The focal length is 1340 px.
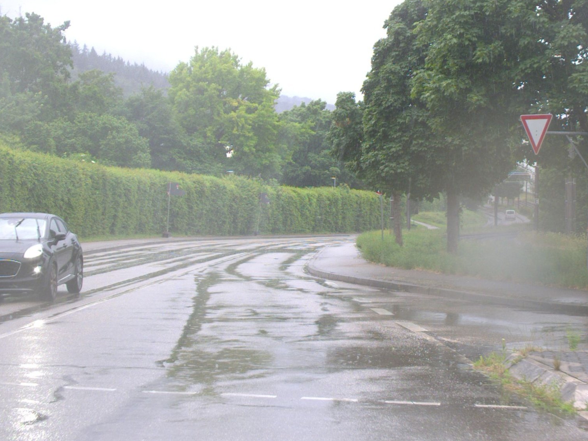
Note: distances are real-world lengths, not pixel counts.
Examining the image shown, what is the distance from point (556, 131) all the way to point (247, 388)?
1462cm

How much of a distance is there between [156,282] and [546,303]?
895cm

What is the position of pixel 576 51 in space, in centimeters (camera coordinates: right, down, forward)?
(534, -318, 2537)

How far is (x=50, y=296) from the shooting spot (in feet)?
77.5

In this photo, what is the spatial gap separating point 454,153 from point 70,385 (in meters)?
26.1

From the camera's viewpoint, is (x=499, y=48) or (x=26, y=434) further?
(x=499, y=48)

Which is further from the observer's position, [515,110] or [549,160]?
[549,160]

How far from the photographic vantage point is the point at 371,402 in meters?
10.9

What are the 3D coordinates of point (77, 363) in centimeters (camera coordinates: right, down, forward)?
(-217, 143, 1352)

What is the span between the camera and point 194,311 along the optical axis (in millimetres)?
20451

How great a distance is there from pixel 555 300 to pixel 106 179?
4926 cm

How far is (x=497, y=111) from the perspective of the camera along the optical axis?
2781 cm

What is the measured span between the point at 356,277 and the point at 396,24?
32.4 ft

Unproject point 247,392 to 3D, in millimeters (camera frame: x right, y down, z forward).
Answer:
(-390, 1454, 11392)

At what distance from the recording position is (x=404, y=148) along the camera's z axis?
37.0m

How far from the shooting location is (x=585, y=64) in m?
26.1

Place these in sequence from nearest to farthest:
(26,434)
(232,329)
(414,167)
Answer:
(26,434)
(232,329)
(414,167)

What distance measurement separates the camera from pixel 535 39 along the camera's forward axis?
2567 centimetres

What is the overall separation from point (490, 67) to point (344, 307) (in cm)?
715

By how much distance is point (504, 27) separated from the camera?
27781 mm

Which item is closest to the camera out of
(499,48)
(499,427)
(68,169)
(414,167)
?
(499,427)

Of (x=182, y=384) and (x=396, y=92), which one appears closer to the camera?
(x=182, y=384)

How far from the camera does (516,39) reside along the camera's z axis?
2686cm
